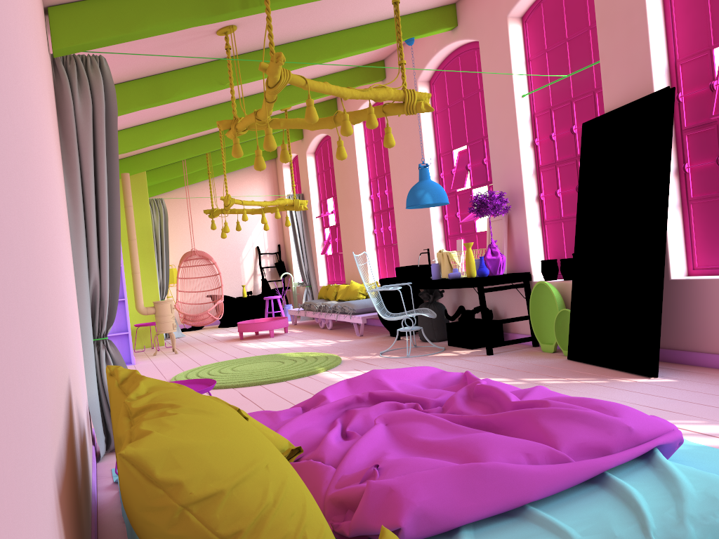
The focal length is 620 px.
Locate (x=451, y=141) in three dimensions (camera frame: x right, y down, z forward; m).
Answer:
(1.24, -1.82, 8.36)

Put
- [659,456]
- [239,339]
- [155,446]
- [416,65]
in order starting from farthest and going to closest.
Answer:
[239,339], [416,65], [659,456], [155,446]

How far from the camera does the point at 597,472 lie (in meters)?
2.18

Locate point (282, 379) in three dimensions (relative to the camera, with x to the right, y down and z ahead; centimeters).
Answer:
(-77, 102, 620)

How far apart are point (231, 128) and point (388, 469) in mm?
4207

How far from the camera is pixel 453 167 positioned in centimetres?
836

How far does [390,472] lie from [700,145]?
4.35 metres

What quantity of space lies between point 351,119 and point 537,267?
9.07 feet

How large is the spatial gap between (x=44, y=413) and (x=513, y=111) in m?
6.37

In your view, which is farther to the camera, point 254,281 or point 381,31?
point 254,281

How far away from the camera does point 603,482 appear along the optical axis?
2.21m

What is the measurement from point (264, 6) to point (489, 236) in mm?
3865

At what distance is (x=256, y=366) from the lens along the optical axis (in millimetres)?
7009

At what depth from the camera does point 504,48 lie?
6814 mm

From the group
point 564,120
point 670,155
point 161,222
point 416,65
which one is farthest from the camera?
point 161,222

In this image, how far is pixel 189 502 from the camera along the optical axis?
140 cm

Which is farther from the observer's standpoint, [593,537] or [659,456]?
[659,456]

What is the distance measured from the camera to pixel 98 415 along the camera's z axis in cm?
410

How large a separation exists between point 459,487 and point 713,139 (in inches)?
167

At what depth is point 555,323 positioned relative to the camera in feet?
20.0

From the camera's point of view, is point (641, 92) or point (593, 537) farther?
point (641, 92)

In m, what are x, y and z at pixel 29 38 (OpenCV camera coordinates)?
(-1.09, -0.78, 2.05)

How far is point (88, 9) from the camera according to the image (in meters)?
4.08
